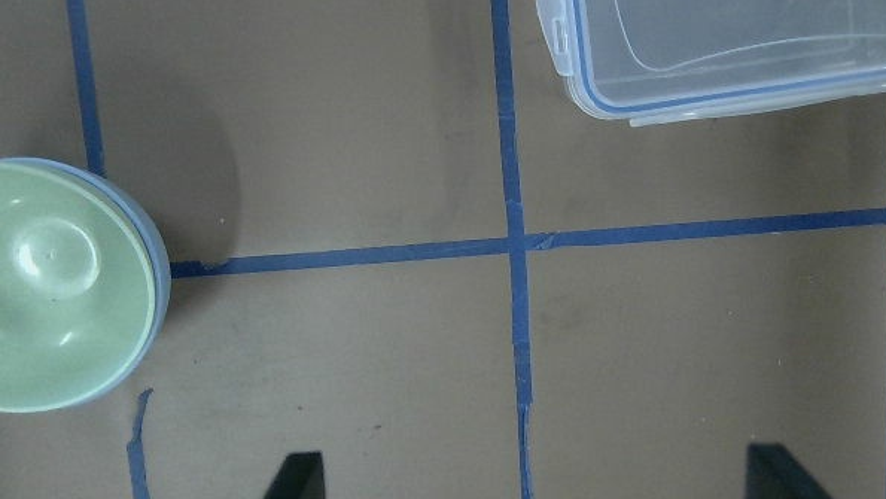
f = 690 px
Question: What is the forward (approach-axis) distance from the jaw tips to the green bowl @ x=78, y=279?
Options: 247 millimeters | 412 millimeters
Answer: 247 millimeters

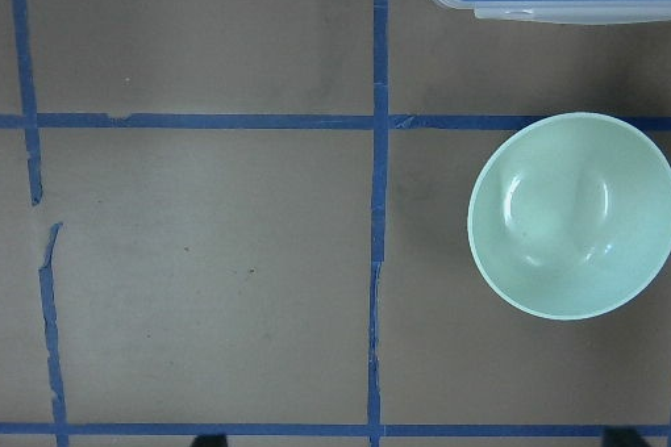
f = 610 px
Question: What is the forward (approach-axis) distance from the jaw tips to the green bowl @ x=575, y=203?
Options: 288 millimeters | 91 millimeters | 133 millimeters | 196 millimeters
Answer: 288 millimeters

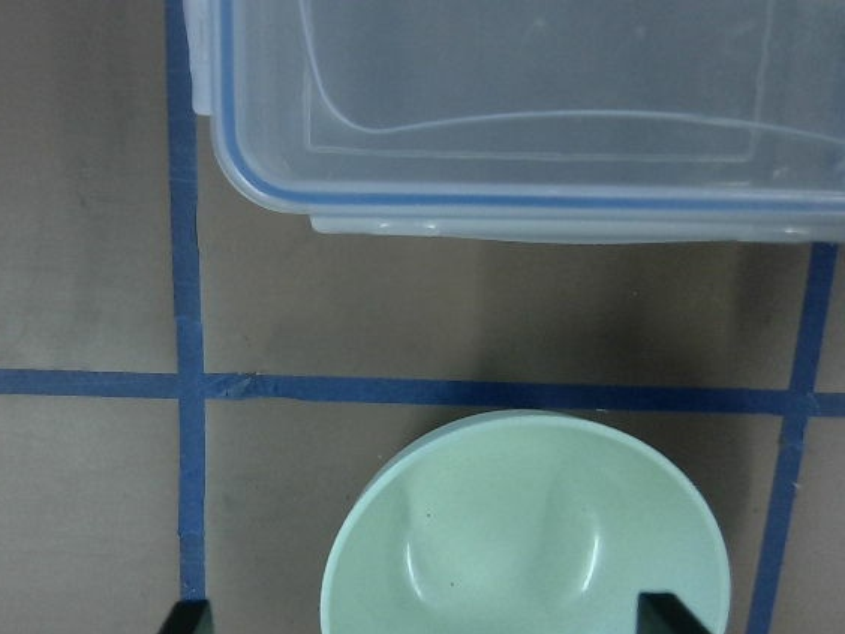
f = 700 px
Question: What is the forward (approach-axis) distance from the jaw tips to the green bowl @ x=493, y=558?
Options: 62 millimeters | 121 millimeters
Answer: 121 millimeters

